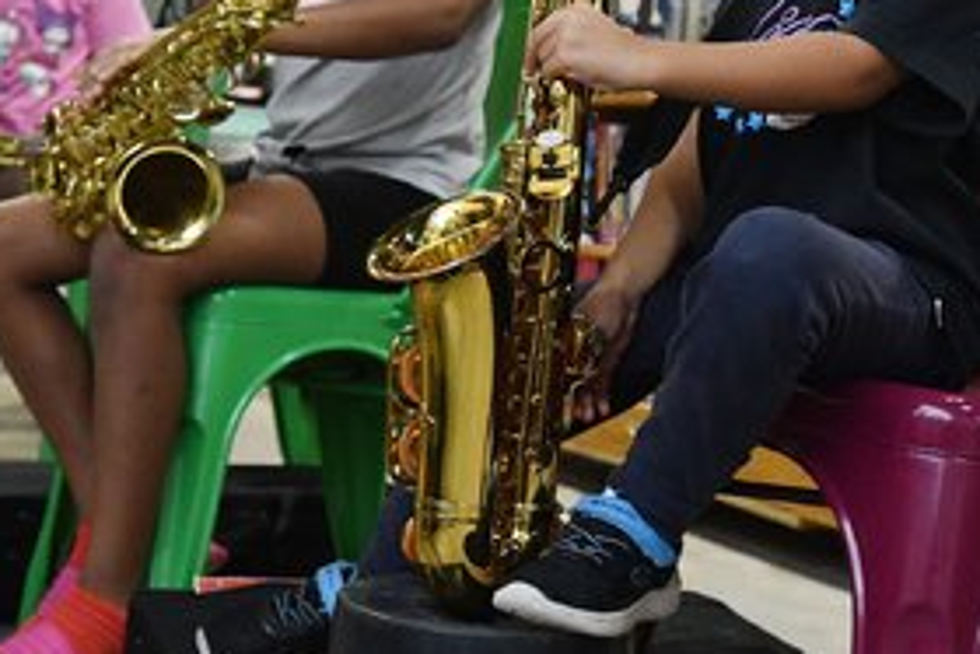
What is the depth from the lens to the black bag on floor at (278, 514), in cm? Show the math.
Edge pixels: (212, 532), (330, 532)
Actual span parallel to the image plane ≈ 16.2 cm
Span in pixels = 330 − 212 = 118 px
Focal length ≈ 1990 px
Depth = focal length × actual span ÷ span in pixels = 1990 × 16.2 ÷ 118 = 273.2 cm
